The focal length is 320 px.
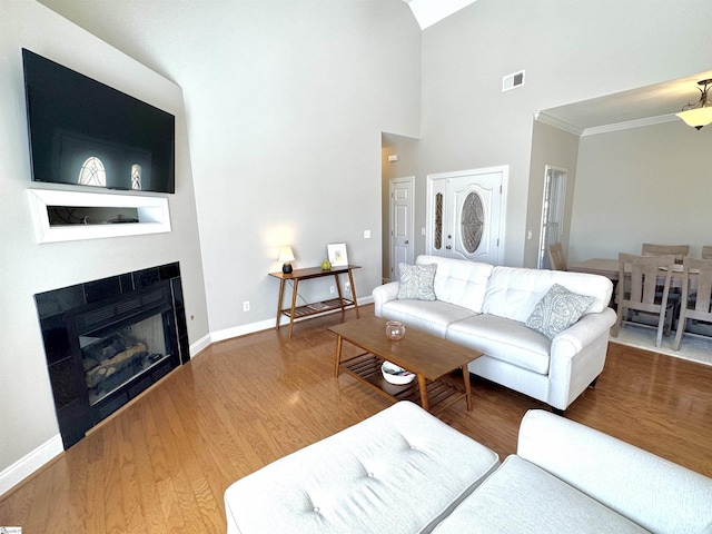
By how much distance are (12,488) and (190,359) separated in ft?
5.11

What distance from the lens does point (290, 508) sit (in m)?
1.07

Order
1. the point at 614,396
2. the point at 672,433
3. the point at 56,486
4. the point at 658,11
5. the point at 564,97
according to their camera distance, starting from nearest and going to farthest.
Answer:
the point at 56,486 → the point at 672,433 → the point at 614,396 → the point at 658,11 → the point at 564,97

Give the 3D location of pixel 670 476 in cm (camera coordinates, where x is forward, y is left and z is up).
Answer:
(101, -99, -66)

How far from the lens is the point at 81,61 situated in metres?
2.17

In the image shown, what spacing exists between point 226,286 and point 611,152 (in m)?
5.84

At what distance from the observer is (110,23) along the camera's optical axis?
8.89 ft

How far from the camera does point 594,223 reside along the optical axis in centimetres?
517

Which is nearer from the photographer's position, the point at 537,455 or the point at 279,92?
the point at 537,455

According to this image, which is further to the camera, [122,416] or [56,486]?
[122,416]

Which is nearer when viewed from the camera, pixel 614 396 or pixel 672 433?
pixel 672 433

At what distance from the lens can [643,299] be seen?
3451mm

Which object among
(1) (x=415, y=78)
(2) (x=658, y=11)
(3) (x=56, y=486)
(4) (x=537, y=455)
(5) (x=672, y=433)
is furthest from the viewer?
(1) (x=415, y=78)

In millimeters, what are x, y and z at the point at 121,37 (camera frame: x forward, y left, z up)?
(2777, 2017, 1979)

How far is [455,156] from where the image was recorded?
195 inches

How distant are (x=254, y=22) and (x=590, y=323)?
433 centimetres

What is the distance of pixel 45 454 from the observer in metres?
1.94

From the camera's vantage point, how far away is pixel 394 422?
5.02 feet

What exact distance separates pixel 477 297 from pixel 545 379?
3.56 ft

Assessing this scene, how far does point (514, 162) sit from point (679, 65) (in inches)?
64.9

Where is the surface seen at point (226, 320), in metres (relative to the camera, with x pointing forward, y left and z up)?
(3.80, 1.53, -0.64)

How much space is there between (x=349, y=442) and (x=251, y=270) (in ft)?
9.44

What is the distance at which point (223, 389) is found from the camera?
9.01 feet
